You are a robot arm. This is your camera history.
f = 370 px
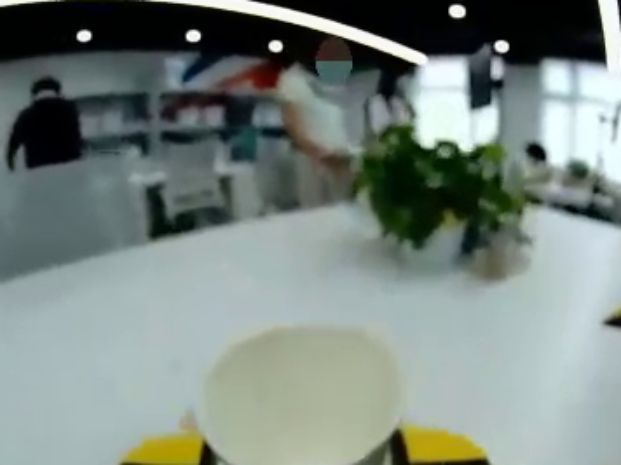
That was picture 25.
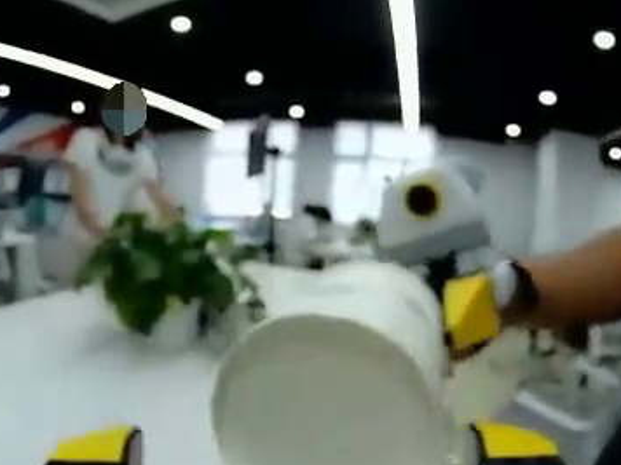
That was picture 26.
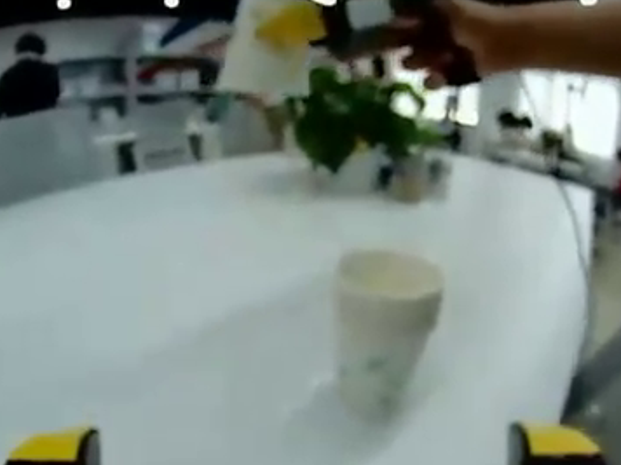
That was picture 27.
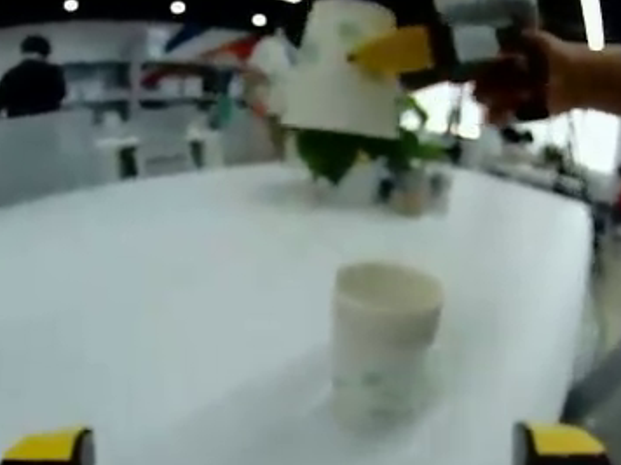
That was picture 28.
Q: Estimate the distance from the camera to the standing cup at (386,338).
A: 0.210 metres
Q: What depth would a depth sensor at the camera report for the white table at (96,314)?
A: 0.357 metres
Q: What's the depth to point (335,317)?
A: 0.231 metres
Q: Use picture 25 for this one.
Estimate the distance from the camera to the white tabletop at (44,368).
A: 0.388 metres
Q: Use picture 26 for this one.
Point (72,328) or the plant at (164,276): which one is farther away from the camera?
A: Point (72,328)
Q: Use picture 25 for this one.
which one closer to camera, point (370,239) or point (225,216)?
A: Point (370,239)
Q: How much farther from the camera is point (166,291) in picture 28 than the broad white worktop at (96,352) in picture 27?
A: 0.135 metres
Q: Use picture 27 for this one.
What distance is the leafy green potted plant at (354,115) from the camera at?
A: 0.769 metres
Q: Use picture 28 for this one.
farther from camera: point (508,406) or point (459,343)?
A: Point (459,343)
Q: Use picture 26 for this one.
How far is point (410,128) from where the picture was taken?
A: 5.449 metres
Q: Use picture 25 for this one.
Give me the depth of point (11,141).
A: 1.671 metres
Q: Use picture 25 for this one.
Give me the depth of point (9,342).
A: 0.435 metres
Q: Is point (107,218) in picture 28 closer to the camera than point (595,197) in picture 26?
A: Yes
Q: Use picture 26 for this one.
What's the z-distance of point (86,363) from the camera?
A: 0.623 metres
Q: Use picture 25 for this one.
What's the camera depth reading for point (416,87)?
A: 5.563 metres
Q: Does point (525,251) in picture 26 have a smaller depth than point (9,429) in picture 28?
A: No
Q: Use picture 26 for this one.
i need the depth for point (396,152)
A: 5.511 metres
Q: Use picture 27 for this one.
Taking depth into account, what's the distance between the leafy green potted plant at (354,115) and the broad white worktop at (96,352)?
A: 0.668 metres
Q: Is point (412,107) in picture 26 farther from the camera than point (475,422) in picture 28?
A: Yes
